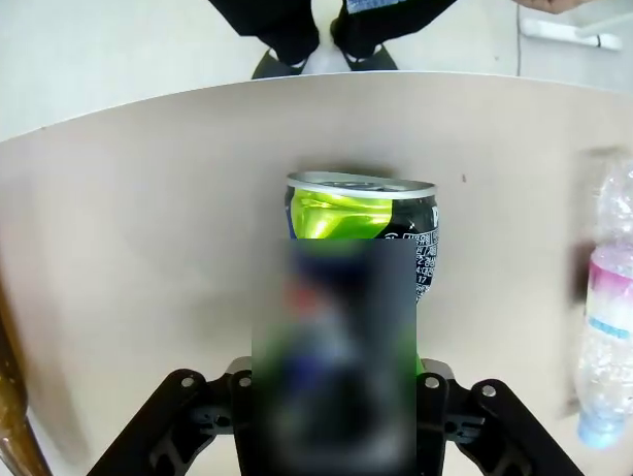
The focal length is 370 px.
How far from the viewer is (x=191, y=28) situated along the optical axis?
0.86 metres

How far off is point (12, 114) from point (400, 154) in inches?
51.85

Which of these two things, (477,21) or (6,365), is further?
(477,21)

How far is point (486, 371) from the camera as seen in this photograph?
0.578 ft

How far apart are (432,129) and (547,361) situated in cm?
14.7

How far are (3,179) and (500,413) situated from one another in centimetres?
23.7

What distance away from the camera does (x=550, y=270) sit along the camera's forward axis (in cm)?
16.5

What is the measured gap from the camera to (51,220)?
15.0 centimetres

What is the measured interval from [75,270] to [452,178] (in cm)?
18.1

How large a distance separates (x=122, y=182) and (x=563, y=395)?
275 millimetres

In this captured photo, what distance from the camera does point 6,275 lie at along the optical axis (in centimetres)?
15.5

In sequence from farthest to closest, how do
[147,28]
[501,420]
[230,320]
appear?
[147,28]
[230,320]
[501,420]

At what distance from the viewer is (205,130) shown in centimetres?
14.5

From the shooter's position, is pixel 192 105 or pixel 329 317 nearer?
pixel 329 317

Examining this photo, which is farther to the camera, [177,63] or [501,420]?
[177,63]

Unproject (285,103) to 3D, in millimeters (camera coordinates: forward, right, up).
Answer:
(144, -13, 54)

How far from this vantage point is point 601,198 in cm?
15.7

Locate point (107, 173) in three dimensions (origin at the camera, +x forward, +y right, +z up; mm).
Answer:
(147, -93, 29)

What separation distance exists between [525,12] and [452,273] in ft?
3.73

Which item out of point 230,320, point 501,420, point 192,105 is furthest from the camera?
point 230,320

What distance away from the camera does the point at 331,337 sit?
0.10m

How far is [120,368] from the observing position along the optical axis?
0.17 meters

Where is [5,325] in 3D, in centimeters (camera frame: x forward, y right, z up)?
(16.1, -18.4, -5.1)
